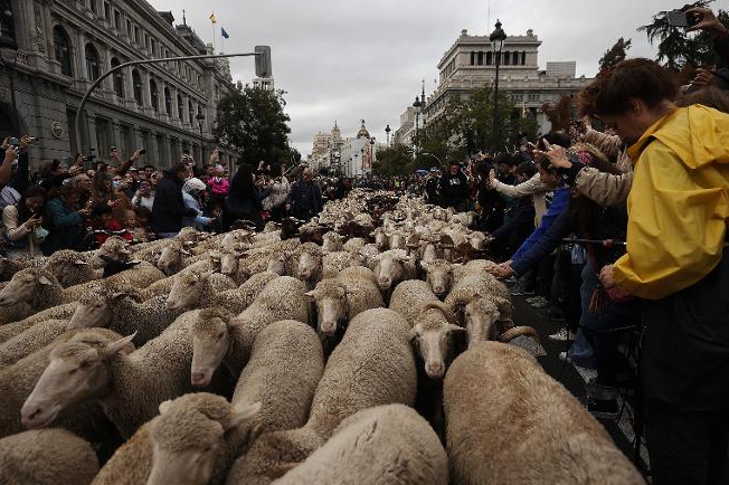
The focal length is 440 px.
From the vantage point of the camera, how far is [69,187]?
6.72m

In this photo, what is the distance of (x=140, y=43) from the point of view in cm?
4510

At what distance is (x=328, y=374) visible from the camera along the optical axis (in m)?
2.82

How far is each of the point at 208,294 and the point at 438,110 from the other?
79.1 metres

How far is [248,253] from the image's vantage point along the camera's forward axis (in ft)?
21.1

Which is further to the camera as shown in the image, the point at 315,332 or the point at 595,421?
the point at 315,332

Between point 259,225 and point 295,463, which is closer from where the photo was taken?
point 295,463

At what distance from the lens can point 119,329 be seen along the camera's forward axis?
3.79 m

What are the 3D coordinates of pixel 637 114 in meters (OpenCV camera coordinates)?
(1.14, -0.53, 1.84)

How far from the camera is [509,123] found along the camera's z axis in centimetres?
3427

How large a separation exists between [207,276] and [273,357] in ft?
5.56

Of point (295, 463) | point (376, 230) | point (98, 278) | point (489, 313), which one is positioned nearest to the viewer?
point (295, 463)

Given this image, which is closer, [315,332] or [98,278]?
[315,332]

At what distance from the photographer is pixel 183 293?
13.3ft

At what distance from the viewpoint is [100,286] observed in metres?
3.90

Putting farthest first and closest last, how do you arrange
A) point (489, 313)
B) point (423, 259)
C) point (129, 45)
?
point (129, 45)
point (423, 259)
point (489, 313)

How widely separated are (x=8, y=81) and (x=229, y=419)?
29166mm

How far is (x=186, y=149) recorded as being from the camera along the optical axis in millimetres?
56956

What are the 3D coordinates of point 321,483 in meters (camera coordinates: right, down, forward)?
(-0.15, 0.85, 1.56)

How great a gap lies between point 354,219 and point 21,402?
30.6 ft

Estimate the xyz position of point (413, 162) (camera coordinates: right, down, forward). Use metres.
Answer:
(6.43, -10.58, 58.37)

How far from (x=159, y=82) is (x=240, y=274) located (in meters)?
51.2

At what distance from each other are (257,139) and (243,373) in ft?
156
